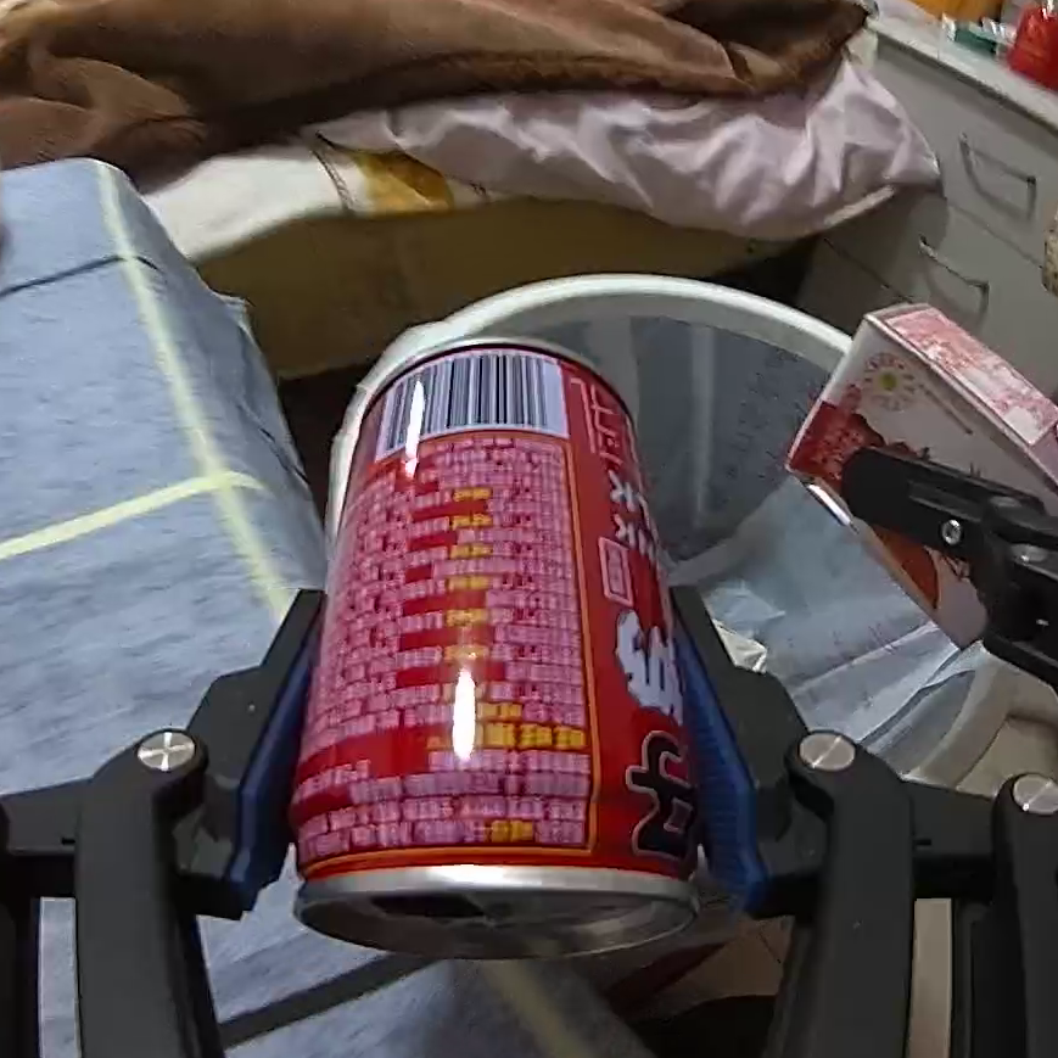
Q: To spot the carton at (x=918, y=386) near the beginning of an edge-to-edge sweep of the photo, should the sweep begin at the right or left edge?
A: Right
Q: Which vertical edge of the frame is the closest one to the white trash bin at (x=716, y=370), right or left?
A: Right
